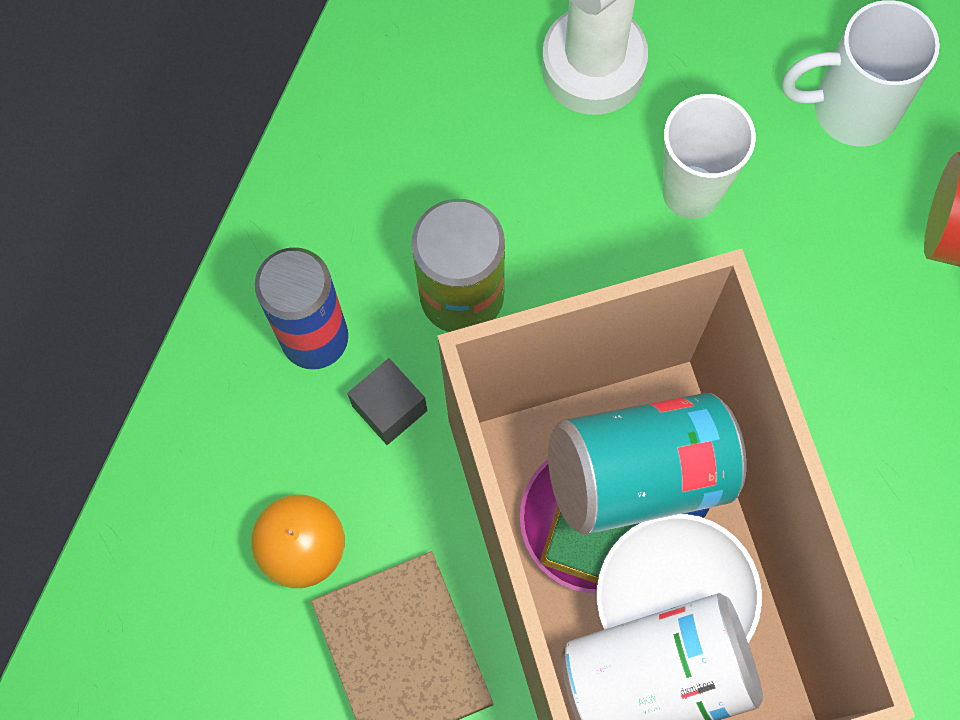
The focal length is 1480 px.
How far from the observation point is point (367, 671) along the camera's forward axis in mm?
1051

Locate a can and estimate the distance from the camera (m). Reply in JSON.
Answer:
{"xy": [646, 462], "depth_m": 0.916}

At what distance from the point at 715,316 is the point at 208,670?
0.447 metres

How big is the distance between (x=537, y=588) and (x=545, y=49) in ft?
1.399

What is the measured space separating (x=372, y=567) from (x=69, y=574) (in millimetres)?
226

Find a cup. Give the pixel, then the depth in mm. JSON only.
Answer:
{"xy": [704, 148], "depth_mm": 1153}

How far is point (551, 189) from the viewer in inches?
46.53

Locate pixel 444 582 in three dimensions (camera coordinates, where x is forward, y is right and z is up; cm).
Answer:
(106.8, -2.6, -16.1)

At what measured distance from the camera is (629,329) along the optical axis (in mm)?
1000

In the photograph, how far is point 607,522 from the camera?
923 millimetres

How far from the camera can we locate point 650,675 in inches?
35.34

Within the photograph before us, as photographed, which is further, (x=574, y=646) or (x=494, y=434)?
(x=494, y=434)

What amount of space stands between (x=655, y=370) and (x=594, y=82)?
23.5cm

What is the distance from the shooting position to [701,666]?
891 mm

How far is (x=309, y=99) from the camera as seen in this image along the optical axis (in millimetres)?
1206

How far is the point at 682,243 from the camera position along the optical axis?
3.831ft

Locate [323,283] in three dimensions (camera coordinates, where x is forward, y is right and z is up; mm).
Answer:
(1020, -108, 53)

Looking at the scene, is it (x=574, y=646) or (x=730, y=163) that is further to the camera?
(x=730, y=163)

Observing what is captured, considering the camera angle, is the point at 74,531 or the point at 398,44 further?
the point at 398,44
